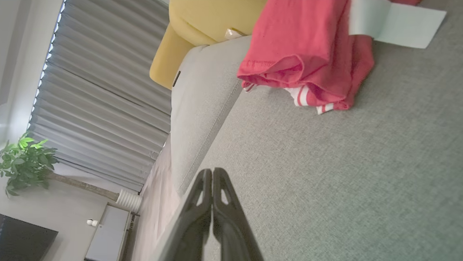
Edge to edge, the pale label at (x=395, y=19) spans 1.0 inches.
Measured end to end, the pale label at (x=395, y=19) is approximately 2.2 inches.
